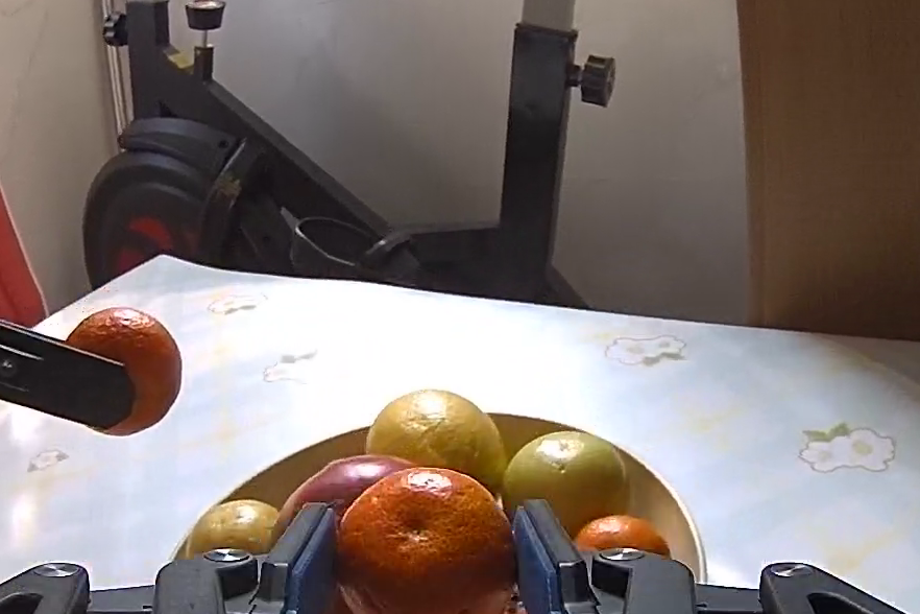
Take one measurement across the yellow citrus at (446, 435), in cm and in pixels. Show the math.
Real span ≈ 5.2 cm
Opposite edges: (380, 412), (507, 456)
Span in the image = sqrt((507 - 380)^2 + (456 - 412)^2) = 134 px
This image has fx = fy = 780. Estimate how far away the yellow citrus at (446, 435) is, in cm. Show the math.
Distance from the camera = focal length * real span / span in the image = 780 * 5.2 / 134 = 30.3 cm
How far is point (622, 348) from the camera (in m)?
0.428
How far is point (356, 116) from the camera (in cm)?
124.2
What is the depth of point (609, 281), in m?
1.155
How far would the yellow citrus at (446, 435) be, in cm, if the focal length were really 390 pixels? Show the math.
Distance from the camera = focal length * real span / span in the image = 390 * 5.2 / 134 = 15.1 cm
